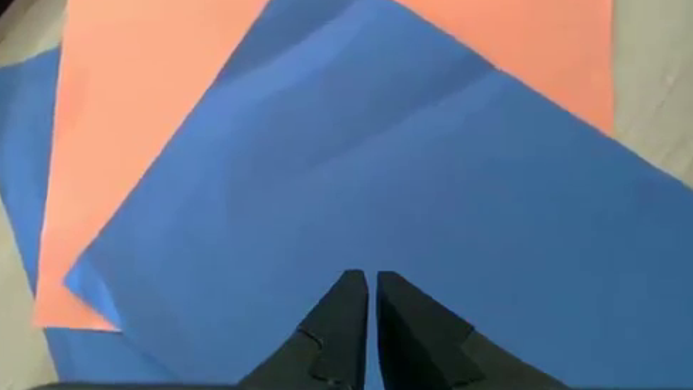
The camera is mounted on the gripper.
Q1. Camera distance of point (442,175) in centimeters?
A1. Roughly 24.7 cm

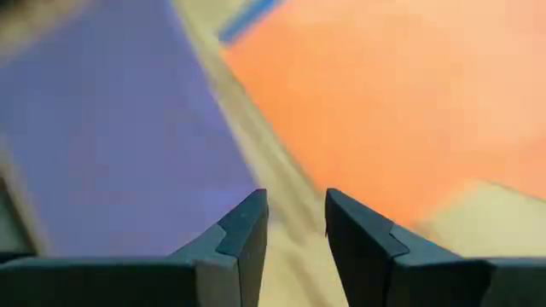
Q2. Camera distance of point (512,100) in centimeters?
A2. Roughly 23.0 cm

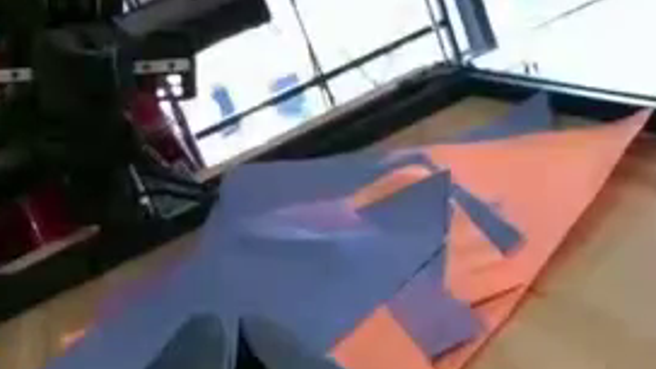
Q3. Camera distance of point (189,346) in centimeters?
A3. Roughly 8.8 cm

